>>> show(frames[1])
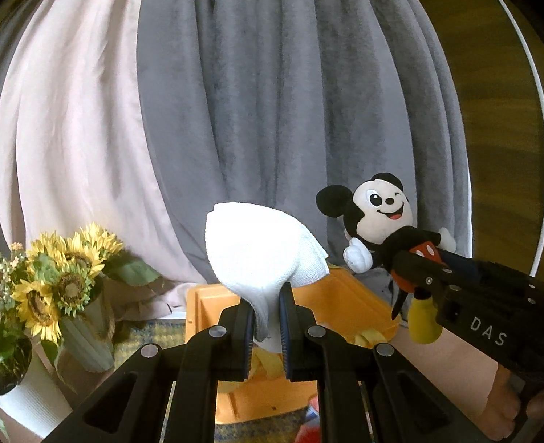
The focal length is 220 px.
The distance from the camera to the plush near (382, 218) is 17.0 cm.
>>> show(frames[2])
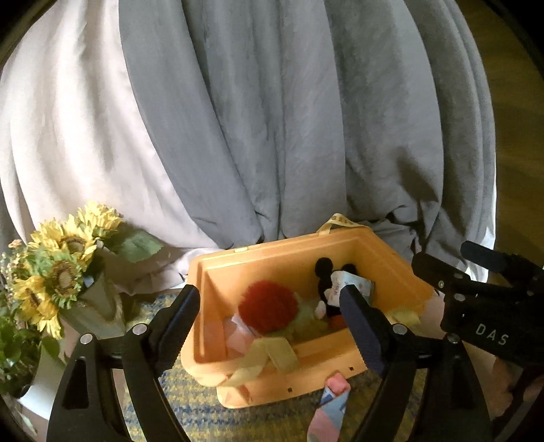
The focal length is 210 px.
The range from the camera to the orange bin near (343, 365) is 23.8 cm.
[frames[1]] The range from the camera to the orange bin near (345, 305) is 38.3 cm.
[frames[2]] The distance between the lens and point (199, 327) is 20.3 cm.
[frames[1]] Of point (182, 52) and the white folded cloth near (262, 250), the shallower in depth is the white folded cloth near (262, 250).
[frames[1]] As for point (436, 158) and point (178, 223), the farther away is point (178, 223).
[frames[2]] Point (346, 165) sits 41.0 cm from the camera.
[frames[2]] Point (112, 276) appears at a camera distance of 39.2 cm.
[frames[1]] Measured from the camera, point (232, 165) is 38.4 cm away.
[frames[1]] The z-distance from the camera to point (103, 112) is 30.0 cm.
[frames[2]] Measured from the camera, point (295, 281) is 34.2 cm away.
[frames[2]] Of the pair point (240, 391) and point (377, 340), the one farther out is point (240, 391).
